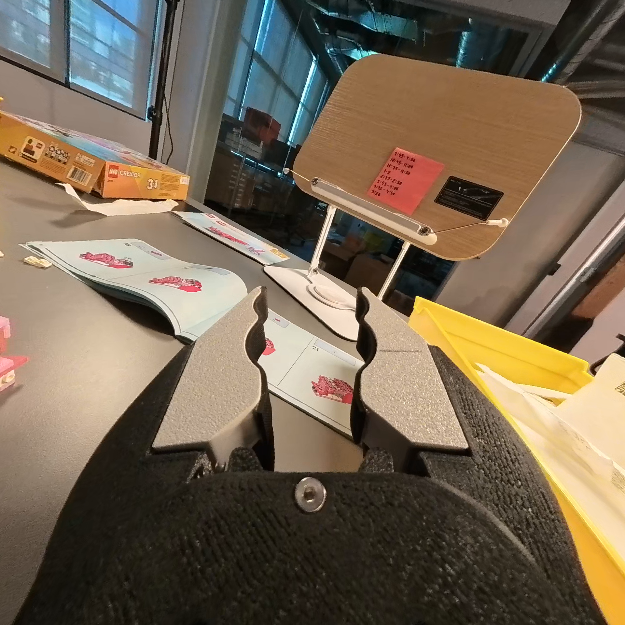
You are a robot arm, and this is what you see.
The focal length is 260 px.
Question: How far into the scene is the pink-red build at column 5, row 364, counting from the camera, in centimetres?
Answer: 14.2

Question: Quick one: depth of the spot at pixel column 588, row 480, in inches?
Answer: 6.3

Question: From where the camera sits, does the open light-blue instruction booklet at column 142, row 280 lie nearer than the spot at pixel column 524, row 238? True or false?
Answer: True

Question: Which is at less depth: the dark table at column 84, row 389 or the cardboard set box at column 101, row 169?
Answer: dark table

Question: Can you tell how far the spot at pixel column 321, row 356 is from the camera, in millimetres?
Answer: 298

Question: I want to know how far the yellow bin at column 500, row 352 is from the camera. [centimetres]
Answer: 30.1

